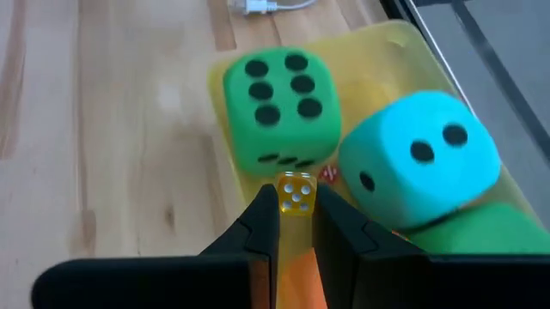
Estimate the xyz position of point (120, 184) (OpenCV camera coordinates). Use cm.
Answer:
(-13.6, 2.7, 24.7)

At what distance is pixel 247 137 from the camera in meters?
0.185

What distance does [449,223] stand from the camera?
0.171m

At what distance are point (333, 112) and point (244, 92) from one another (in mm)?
62

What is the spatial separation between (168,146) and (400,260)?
0.249 metres

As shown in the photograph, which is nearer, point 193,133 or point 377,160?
point 377,160

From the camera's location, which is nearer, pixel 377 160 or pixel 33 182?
pixel 377 160

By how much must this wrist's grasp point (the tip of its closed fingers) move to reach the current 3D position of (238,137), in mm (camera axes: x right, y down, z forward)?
(-35, -30, 80)

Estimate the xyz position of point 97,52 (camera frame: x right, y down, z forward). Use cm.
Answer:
(-18.8, -10.8, 29.6)

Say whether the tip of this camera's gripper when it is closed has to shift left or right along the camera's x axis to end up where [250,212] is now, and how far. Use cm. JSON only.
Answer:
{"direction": "left", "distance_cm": 1.7}

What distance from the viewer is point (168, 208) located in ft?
0.793

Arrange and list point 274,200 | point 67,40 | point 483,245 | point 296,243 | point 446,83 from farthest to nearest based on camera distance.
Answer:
point 67,40
point 446,83
point 296,243
point 483,245
point 274,200

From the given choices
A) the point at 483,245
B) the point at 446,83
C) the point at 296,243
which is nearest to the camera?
the point at 483,245

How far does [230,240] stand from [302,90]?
0.477 ft

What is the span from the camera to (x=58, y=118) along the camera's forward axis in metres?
0.266

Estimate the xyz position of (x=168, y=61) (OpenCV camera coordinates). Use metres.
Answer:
(-0.113, -0.098, 0.296)

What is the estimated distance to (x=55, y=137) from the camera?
259 mm

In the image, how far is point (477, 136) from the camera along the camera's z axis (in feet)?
0.611

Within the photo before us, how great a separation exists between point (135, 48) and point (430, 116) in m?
0.292

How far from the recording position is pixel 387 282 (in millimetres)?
48

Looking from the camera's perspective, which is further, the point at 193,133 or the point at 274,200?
the point at 193,133

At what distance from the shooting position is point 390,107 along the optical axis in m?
0.193

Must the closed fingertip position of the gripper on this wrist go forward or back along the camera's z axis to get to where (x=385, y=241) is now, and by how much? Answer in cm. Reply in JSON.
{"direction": "back", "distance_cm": 4.5}

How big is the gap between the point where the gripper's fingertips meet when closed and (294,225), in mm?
132

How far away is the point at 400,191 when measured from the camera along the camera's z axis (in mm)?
179

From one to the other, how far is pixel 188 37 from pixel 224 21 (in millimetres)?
46

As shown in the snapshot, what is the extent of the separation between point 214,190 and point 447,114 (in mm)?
191
